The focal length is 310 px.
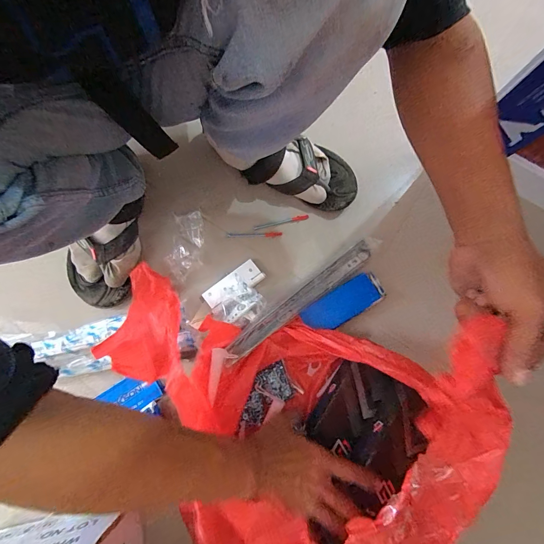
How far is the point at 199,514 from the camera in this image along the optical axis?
37.6 centimetres

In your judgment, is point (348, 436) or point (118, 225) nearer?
point (348, 436)

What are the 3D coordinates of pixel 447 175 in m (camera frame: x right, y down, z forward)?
(0.168, -0.093, 0.300)

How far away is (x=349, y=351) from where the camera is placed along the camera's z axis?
43.9 cm

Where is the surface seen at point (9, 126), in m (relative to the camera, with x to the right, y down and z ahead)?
(-0.195, -0.108, 0.233)

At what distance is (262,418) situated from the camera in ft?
1.53

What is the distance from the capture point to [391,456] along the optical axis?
0.42 m

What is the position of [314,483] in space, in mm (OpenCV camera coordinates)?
(47, 238, 353)

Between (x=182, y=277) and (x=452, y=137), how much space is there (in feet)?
1.36

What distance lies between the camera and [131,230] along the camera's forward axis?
1.694 feet

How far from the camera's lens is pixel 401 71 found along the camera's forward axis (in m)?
0.33

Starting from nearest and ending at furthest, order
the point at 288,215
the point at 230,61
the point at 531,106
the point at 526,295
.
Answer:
the point at 230,61 < the point at 526,295 < the point at 531,106 < the point at 288,215

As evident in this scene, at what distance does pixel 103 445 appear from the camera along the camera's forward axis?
0.795 feet

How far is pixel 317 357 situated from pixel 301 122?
1.110 ft

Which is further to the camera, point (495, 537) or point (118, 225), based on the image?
point (495, 537)

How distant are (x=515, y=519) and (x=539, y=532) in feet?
0.21

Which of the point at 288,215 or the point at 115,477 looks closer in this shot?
the point at 115,477

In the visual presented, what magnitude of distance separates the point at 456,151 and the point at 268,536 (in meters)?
0.42

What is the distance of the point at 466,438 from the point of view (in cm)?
30.6

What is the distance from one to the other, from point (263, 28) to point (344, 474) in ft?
1.44

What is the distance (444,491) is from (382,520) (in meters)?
0.08

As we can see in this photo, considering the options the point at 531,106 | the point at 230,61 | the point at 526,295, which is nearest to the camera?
the point at 230,61

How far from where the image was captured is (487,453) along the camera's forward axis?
317mm
